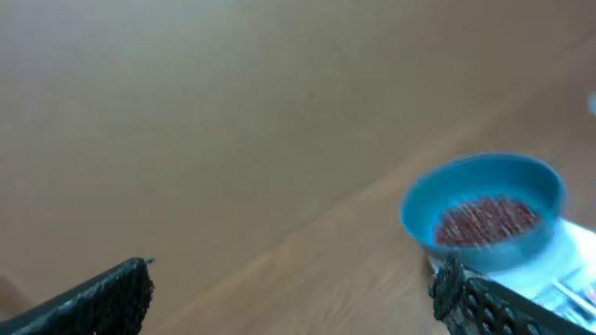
Q: Relative to my gripper, is the white scale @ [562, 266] on the left or the right?
A: right
Q: Relative to my gripper, is the blue bowl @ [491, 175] on the left or the right?
A: right
Q: How far in front of the tool tip does the white scale sit along the approach axis, ignoring sideways offset? Answer in cm. Digits only.
A: 16.5
Q: What's the z-distance of the blue bowl from the camera? Answer in cm. Digits only.
A: 40.0
